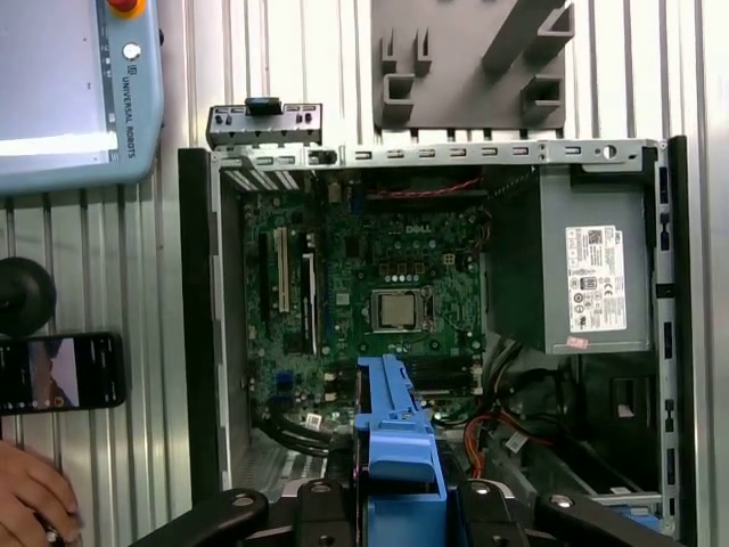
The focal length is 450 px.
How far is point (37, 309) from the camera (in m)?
0.470
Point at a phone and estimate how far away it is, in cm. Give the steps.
Position in the image: (59, 373)
Edges: (58, 335), (63, 411)
Apparent size = √((63 - 58)² + (411 - 335)²) = 76 px
Real size ≈ 8.0 cm
Depth = focal length · real size / apparent size = 450 · 8.0 / 76 = 47.4 cm
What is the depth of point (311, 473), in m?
0.400
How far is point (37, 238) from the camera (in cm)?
47.7
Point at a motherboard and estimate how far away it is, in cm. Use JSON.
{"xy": [347, 282], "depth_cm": 46.7}
